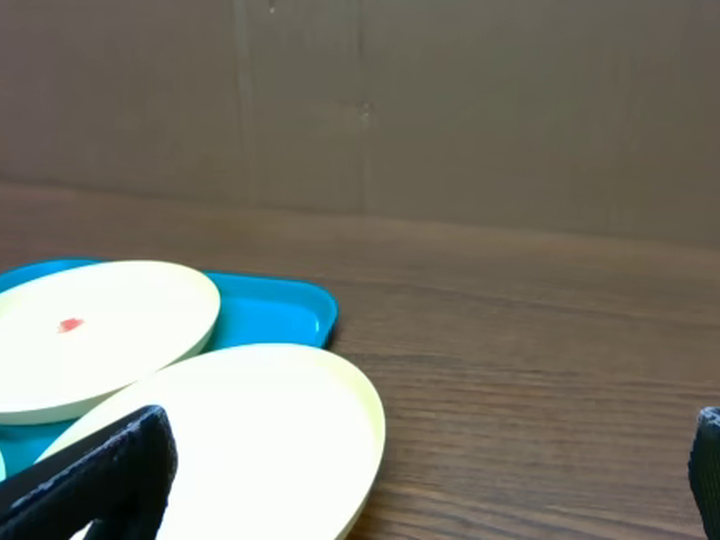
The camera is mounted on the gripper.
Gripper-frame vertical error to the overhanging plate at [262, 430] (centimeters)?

17.2 centimeters down.

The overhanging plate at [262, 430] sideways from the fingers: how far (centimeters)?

10.3 centimeters to the left.

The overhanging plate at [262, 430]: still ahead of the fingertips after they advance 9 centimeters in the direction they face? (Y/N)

Y.

